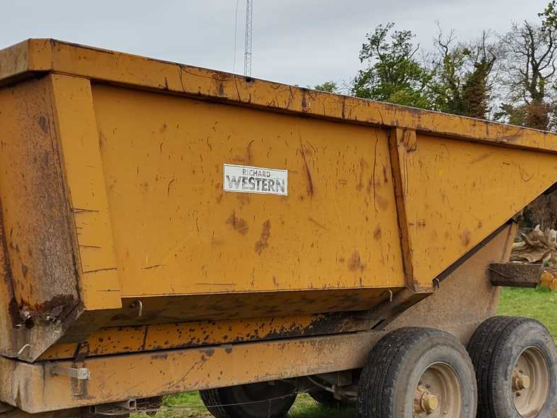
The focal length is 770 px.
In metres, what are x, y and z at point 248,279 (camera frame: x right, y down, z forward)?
(-0.15, 0.36, 3.90)

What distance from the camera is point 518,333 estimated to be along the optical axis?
220 inches

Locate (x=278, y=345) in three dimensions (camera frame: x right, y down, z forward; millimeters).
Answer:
(0, 787, 4413)

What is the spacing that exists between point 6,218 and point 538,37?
38602mm

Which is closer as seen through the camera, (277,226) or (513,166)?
(277,226)

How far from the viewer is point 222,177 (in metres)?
3.80

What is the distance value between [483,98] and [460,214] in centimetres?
3239

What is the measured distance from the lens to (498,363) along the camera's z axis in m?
5.46

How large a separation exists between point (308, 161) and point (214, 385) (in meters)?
1.31

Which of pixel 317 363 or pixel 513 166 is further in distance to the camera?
pixel 513 166

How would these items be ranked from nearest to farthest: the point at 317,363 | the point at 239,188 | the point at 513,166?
the point at 239,188, the point at 317,363, the point at 513,166

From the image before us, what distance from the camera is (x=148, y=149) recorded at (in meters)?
3.51

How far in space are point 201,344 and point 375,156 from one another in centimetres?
153

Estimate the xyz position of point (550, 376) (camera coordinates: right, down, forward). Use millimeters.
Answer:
(2039, 1258, 5869)

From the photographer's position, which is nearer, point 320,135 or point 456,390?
point 320,135

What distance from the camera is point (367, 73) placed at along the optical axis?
3902 centimetres

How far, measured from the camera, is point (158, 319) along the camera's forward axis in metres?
3.74

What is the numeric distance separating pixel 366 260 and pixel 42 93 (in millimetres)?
2181

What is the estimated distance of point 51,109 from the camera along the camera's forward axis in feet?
10.3

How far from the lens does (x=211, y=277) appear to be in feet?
12.3

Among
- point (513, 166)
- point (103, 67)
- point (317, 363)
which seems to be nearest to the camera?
point (103, 67)

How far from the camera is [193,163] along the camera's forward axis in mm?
3681

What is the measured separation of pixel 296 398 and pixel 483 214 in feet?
9.23
